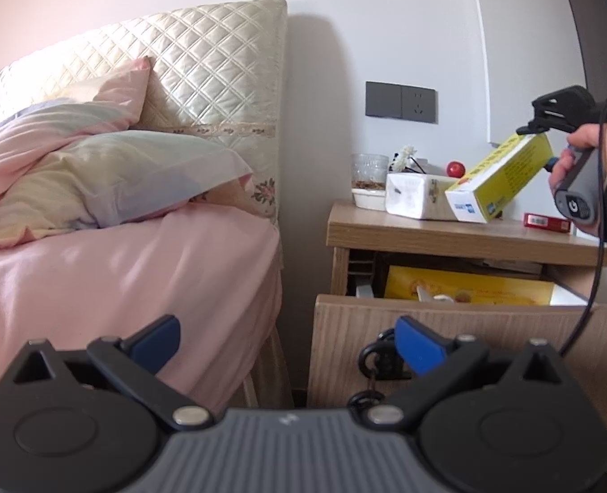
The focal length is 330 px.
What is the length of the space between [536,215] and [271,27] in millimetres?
628

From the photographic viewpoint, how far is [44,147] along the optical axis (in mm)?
275

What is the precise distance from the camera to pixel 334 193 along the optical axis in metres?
0.746

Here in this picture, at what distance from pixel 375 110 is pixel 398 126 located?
0.066 meters

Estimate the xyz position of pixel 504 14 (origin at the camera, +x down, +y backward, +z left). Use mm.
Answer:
(-597, -581, -533)

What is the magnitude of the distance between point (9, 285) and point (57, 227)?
0.474 feet

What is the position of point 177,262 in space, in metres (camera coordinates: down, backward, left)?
(0.014, -0.261, 0.105)

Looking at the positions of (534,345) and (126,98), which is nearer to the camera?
(534,345)

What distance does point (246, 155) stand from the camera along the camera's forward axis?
2.013ft

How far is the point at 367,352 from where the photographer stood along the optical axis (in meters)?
0.160

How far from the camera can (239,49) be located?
1.899 feet

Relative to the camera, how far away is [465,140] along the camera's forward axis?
2.270 ft

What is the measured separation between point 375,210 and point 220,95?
37.8 cm

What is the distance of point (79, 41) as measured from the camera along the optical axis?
0.614 metres

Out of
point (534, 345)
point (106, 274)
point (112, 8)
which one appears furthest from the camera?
point (112, 8)

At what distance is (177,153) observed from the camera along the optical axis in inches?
15.35

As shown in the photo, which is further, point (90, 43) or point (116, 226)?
point (90, 43)

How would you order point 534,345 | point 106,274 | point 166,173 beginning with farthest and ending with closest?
1. point 166,173
2. point 106,274
3. point 534,345

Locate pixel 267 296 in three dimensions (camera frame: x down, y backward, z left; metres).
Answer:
(0.068, -0.443, 0.049)

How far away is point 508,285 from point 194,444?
44.0cm

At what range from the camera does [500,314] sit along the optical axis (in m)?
0.168

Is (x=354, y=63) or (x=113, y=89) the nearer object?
(x=113, y=89)

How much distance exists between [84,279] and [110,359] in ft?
0.442
